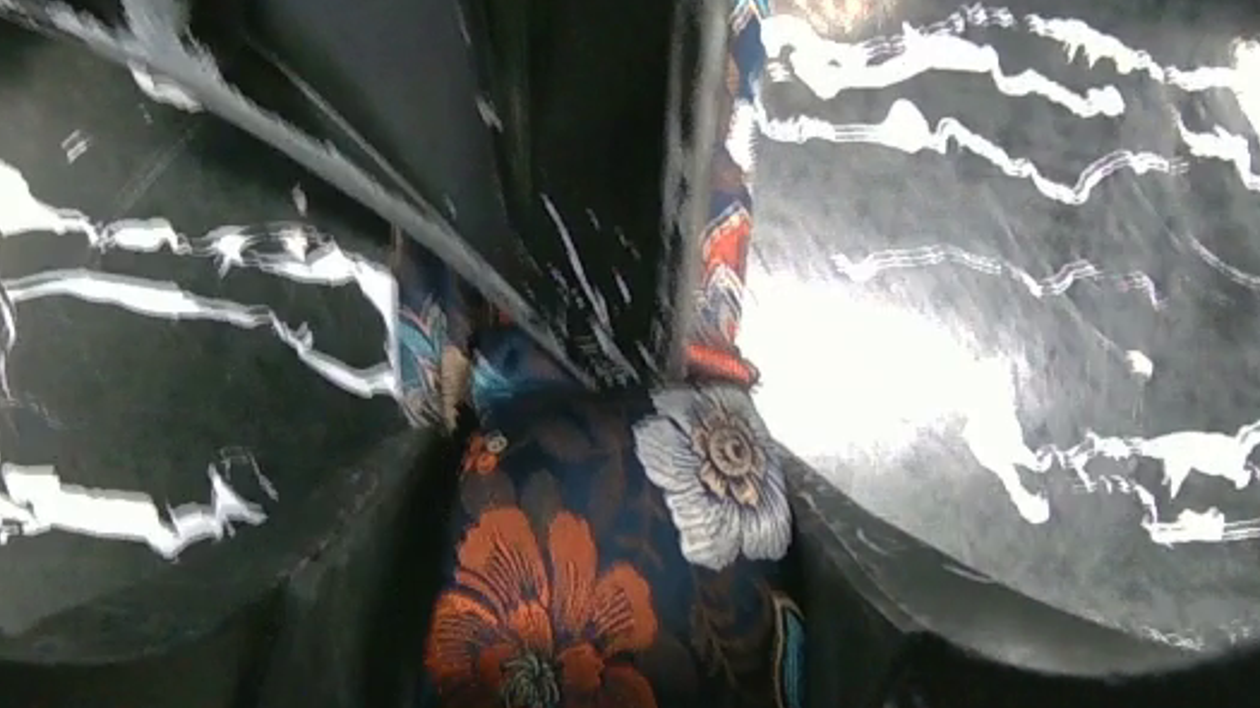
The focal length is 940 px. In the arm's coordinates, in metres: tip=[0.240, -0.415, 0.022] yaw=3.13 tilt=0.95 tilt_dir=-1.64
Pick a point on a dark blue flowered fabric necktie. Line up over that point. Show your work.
Dark blue flowered fabric necktie: at (613, 620)
Spot straight below the gripper: (586, 461)
Gap right in the image ≈ 0.000 m
Gap up in the image ≈ -0.017 m
Image right, in the arm's axes = (cos(yaw), sin(yaw)) = (cos(3.13), sin(3.13)) = (-1.000, 0.012)
Image up, in the arm's axes = (-sin(yaw), cos(yaw)) = (-0.012, -1.000)
Move = gap right × image right + gap up × image up = 0.000 × (-1.000, 0.012) + (-0.017) × (-0.012, -1.000) = (0.000, 0.017) m
Goal = tip + move = (0.240, -0.415) + (0.000, 0.017) = (0.240, -0.398) m
Distance to move = √(0.000² + 0.017²) = 0.017 m
Lined up before the move (within 0.02 m)? 0.017 < 0.02, so yes
